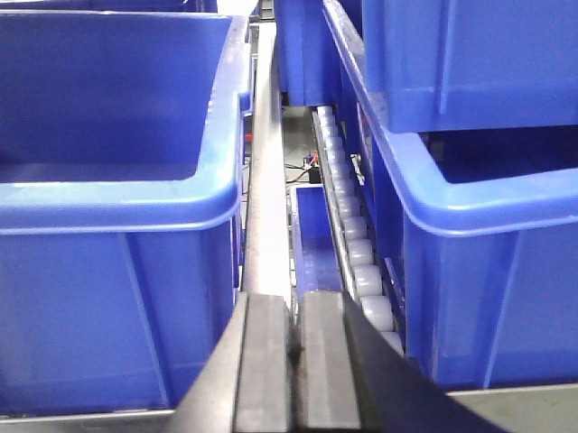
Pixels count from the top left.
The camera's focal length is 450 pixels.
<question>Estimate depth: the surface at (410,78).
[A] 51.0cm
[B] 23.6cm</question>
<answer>[B]</answer>
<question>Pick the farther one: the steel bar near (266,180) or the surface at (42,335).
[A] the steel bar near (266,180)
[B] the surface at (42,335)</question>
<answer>[A]</answer>
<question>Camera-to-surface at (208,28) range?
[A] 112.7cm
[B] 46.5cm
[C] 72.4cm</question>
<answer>[B]</answer>
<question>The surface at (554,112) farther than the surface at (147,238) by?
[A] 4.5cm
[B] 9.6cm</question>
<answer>[A]</answer>
